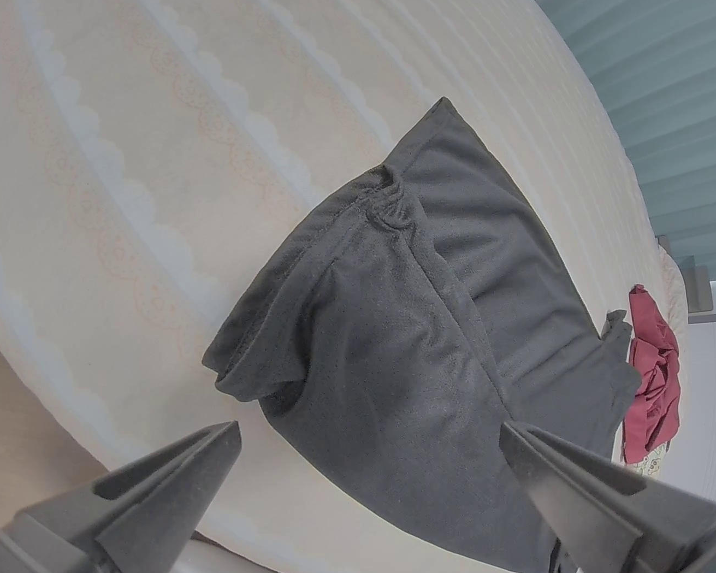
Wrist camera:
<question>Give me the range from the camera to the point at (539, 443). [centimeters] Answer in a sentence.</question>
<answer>The estimated depth of the point at (539, 443) from the camera is 6.6 centimeters.</answer>
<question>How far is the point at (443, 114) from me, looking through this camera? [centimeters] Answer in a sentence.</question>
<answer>The point at (443, 114) lies at roughly 21.2 centimeters from the camera.</answer>
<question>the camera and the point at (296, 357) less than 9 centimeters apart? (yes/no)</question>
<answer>No</answer>
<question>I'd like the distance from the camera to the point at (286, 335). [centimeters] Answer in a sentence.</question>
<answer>The point at (286, 335) appears at a camera distance of 13.1 centimeters.</answer>
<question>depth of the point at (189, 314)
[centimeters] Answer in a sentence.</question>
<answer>The estimated depth of the point at (189, 314) from the camera is 11.8 centimeters.</answer>
